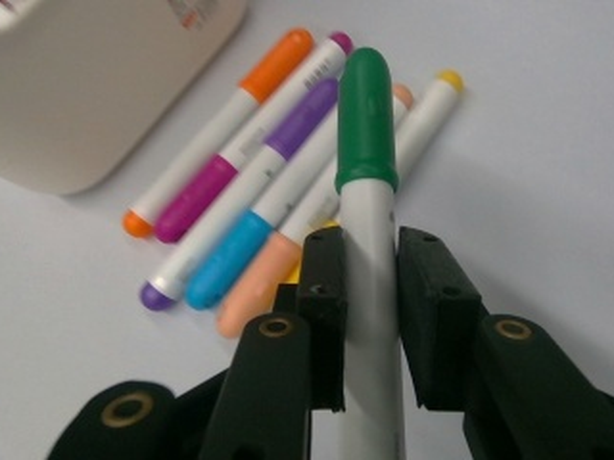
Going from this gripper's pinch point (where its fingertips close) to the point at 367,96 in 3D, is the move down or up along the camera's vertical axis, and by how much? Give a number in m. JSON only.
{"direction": "up", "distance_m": 0.047}

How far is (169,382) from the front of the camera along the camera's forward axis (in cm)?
18.4

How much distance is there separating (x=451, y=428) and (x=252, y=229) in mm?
111

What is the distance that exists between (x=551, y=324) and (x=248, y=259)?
0.124m

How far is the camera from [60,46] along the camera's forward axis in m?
0.170

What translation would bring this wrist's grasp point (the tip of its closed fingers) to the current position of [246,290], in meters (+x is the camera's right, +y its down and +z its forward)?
(-0.039, 0.018, 0.061)

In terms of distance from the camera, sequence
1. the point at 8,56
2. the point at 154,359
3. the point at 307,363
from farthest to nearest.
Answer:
the point at 154,359, the point at 8,56, the point at 307,363

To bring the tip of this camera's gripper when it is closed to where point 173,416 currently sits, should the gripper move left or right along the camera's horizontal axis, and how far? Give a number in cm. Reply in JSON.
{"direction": "left", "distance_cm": 3.3}

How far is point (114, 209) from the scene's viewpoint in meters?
0.224

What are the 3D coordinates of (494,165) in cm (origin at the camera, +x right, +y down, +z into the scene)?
(8.3, -2.9, 18.1)

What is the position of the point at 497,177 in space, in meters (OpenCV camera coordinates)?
(0.084, -0.023, 0.179)

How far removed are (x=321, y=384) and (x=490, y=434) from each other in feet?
0.095

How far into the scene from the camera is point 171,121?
0.771ft

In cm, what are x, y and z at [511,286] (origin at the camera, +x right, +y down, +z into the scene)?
(8.2, 2.3, 16.2)

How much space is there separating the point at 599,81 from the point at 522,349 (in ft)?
0.589

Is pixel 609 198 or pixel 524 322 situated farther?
pixel 609 198

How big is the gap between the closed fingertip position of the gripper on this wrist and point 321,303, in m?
0.041

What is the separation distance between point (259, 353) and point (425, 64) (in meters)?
0.191

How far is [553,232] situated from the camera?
0.541 feet

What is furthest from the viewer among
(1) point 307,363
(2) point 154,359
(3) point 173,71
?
(3) point 173,71

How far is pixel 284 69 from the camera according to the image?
21.5 cm

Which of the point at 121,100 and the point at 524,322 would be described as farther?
the point at 121,100

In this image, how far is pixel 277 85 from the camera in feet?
0.706

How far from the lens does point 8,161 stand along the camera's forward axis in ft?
0.622

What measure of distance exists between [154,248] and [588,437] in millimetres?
197

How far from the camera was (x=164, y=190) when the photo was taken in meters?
0.203

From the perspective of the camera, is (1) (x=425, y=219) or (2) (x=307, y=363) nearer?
(2) (x=307, y=363)
